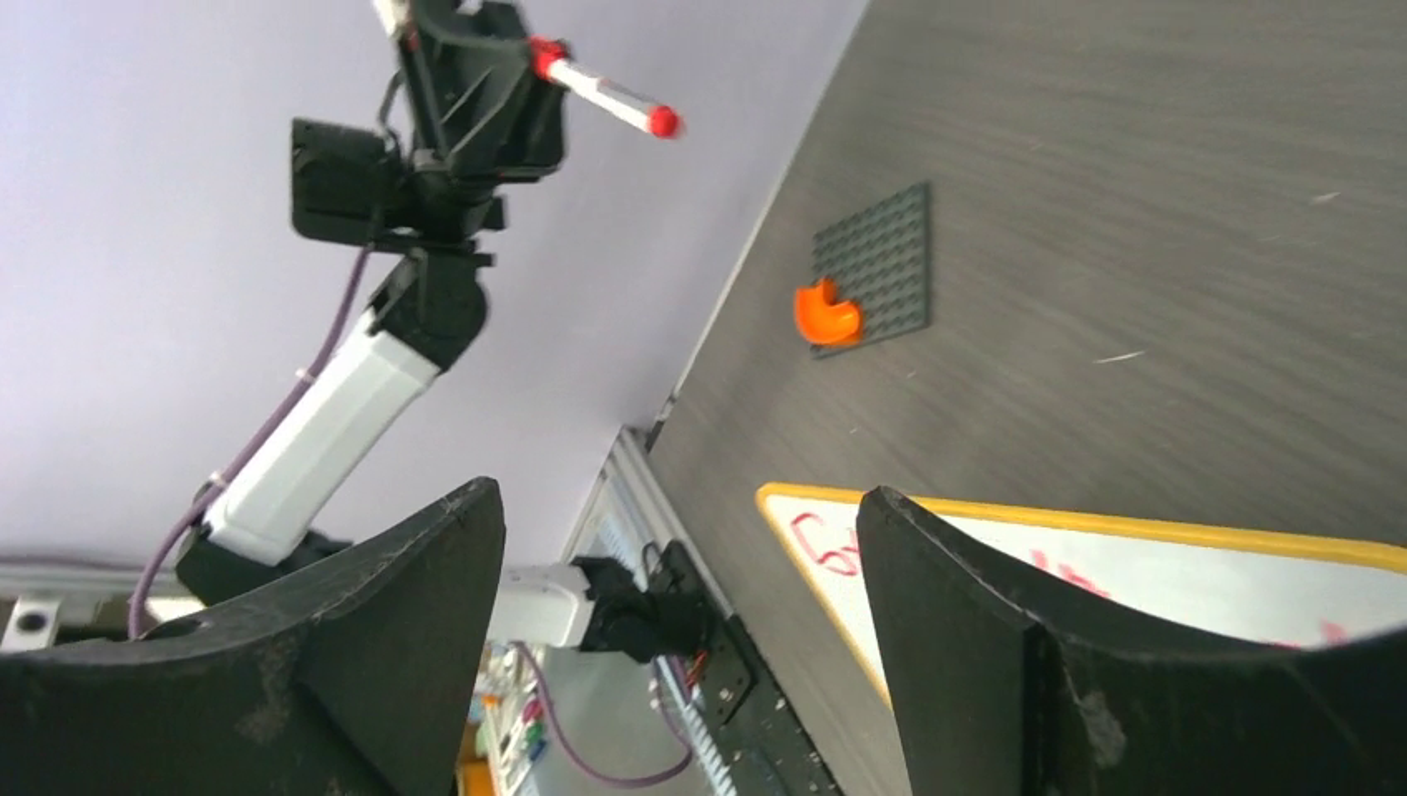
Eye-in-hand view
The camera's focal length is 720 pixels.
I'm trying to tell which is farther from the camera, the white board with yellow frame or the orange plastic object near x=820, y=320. The orange plastic object.
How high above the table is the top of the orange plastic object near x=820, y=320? ~30 millimeters.
